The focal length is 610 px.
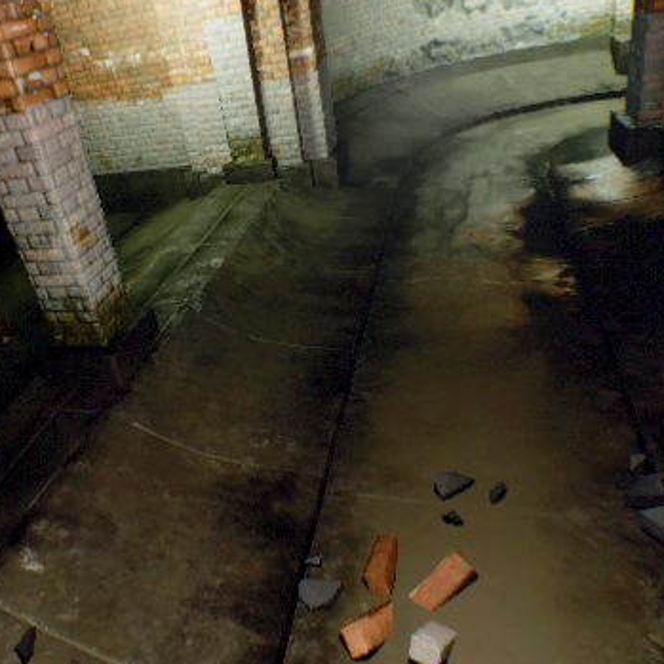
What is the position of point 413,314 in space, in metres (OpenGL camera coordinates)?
(0.63, 0.16, -5.18)

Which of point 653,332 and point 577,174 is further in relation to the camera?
point 577,174

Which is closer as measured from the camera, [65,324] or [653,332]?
[65,324]

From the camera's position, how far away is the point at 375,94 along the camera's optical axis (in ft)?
32.9

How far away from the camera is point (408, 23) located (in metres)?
9.99

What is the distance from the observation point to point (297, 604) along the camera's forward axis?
10.1 feet

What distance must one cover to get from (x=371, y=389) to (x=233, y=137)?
4088 mm

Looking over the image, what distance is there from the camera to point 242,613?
2882 millimetres

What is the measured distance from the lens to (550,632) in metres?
2.90

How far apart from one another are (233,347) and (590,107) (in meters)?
7.66

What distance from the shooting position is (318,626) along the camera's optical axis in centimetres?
296

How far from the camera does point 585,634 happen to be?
2886 millimetres

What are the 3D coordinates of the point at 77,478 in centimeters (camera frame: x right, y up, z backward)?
(-141, -80, -324)

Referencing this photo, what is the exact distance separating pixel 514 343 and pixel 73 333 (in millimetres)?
3131

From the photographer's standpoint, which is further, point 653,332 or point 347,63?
point 347,63

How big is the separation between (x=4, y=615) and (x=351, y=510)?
5.92ft

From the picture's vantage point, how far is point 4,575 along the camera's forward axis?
2725 millimetres

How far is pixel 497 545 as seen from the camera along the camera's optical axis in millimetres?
3278

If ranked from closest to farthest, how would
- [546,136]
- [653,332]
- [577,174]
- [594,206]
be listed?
[653,332], [594,206], [577,174], [546,136]

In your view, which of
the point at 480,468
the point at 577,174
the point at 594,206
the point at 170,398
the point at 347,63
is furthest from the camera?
the point at 347,63

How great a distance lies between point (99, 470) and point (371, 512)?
5.00 ft

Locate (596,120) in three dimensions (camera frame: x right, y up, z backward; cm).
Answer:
(360, 299, -901)

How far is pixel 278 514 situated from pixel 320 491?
0.30m
